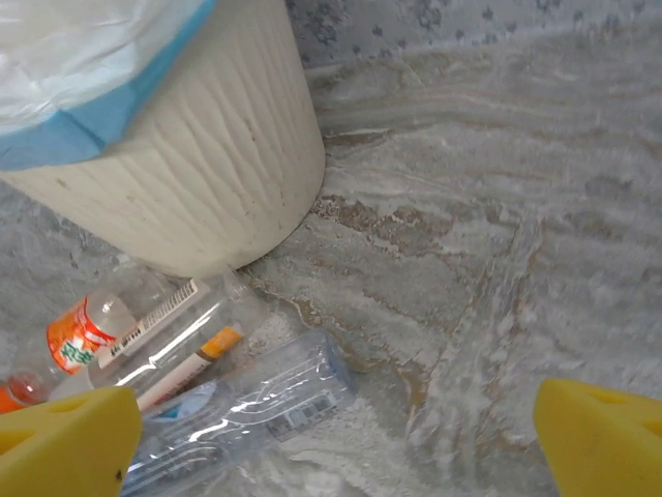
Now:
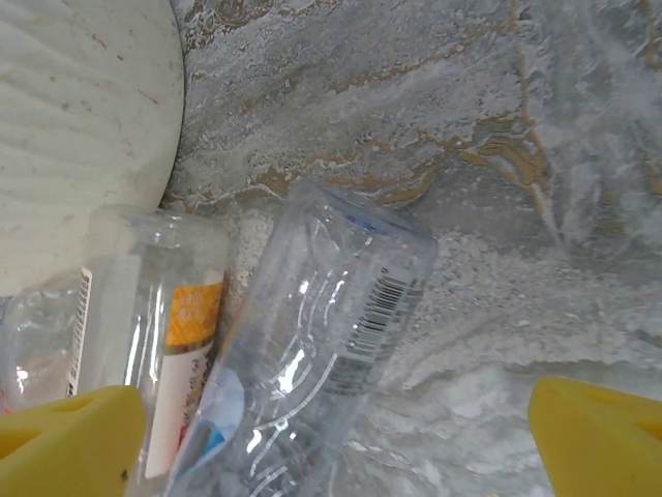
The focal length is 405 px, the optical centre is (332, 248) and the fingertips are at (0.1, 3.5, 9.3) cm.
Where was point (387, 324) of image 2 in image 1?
[311, 416]
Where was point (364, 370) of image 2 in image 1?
[287, 428]
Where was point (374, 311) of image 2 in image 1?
[311, 406]
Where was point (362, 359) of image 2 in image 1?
[290, 423]
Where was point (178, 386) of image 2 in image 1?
[183, 372]
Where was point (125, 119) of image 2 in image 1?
[262, 228]
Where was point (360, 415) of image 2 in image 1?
[258, 456]
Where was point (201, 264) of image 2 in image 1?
[235, 317]
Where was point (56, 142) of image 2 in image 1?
[229, 222]
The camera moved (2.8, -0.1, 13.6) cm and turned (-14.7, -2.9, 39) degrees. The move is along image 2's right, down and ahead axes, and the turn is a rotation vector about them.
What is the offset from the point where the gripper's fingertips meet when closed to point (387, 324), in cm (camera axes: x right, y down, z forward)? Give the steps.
In image 1: (311, 416)
Lens distortion: small
Without the rotation = (311, 416) rotated by (14.7, 2.9, -39) degrees = (402, 283)
Shift in y = 283 - 324 = -41 px
Pixels from centre = 283 - 248 = 35 px
Depth = (focal length × move down - pixels from centre × move ahead) / shift = (405 × (-0.1) - 35 × 13.6) / (-41) = (-40.5 - 476) / (-41) = -516.5 / (-41) = 12.6 cm
Right of the camera = (x - centre x) × depth / focal length = (387 - 332) × 12.6 / 405 = 1.7 cm
Down from the camera = (y - centre y) × depth / focal length = (324 - 248) × 12.6 / 405 = 2.4 cm
From the fingertips = (right, down, depth) - fingertips = (1.7, 2.4, 12.6) - (0.1, 3.5, 9.3) = (1.6, -1.1, 3.3) cm
Between the fingers? no
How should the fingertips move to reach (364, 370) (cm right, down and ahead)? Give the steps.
In image 1: (287, 428)
Lens distortion: small
Without the rotation = (287, 428) rotated by (14.7, 2.9, -39) degrees = (390, 304)
Shift in y = 304 - 370 = -66 px
Pixels from centre = 304 - 248 = 56 px
Depth = (focal length × move down - pixels from centre × move ahead) / shift = (405 × (-0.1) - 56 × 13.6) / (-66) = (-40.5 - 761.6) / (-66) = -802.1 / (-66) = 12.2 cm
Right of the camera = (x - centre x) × depth / focal length = (364 - 332) × 12.2 / 405 = 1.0 cm
Down from the camera = (y - centre y) × depth / focal length = (370 - 248) × 12.2 / 405 = 3.7 cm
From the fingertips = (right, down, depth) - fingertips = (1.0, 3.7, 12.2) - (0.1, 3.5, 9.3) = (0.9, 0.2, 2.9) cm
Between the fingers? no
